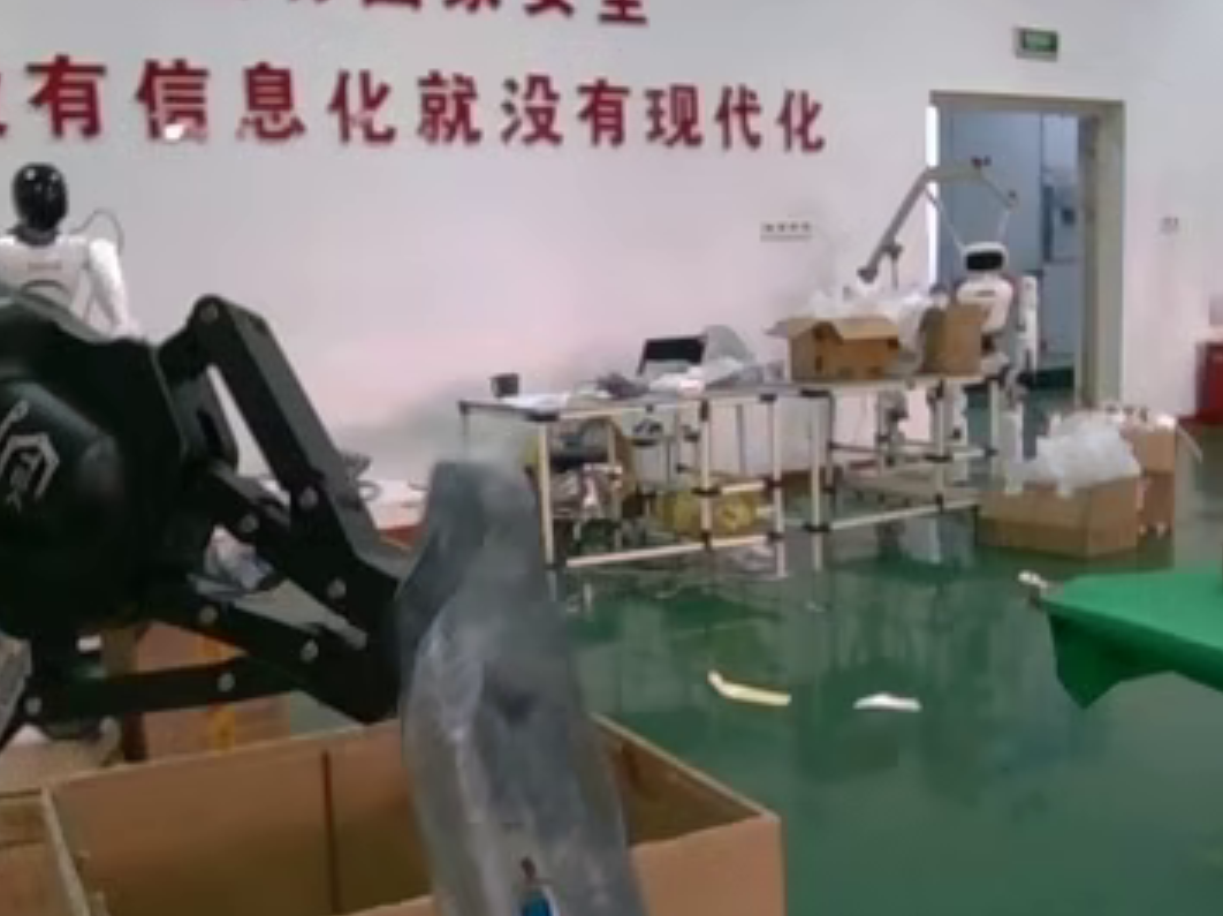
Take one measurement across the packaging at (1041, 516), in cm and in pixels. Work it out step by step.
Physical size ≈ 55.1 cm
Edge pixels: (979, 516), (1138, 516)
Apparent size = 1138 − 979 = 159 px
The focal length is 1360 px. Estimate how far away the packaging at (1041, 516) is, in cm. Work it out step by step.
Distance = focal length × physical size ÷ apparent size = 1360 × 55.1 ÷ 159 = 471.3 cm
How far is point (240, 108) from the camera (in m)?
5.185
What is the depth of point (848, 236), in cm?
653.8
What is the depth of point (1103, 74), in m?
7.178
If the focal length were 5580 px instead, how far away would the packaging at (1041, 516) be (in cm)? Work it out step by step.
Distance = focal length × physical size ÷ apparent size = 5580 × 55.1 ÷ 159 = 1933.7 cm
